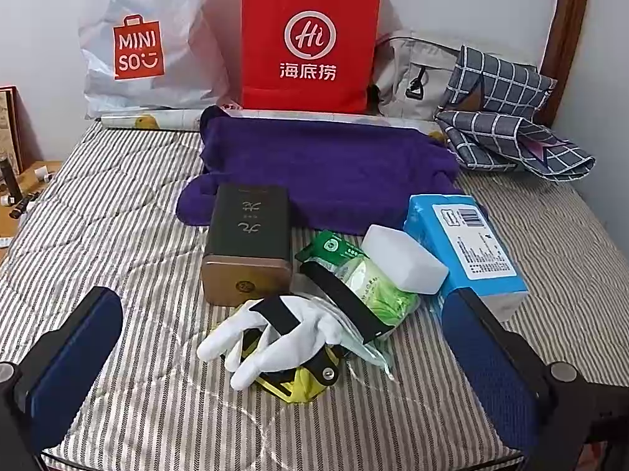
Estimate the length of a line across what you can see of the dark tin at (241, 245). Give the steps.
True size ≈ 7.8 cm
Opposite edges: (206, 243), (290, 249)
Apparent size = sqrt((290 - 206)^2 + (249 - 243)^2) = 84 px
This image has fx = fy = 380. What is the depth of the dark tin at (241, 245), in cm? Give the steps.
Distance = focal length * true size / apparent size = 380 * 7.8 / 84 = 35.3 cm
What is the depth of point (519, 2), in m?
0.673
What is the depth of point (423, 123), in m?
0.638
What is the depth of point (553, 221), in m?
0.501
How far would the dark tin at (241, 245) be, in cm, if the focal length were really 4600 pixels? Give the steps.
Distance = focal length * true size / apparent size = 4600 * 7.8 / 84 = 427.1 cm
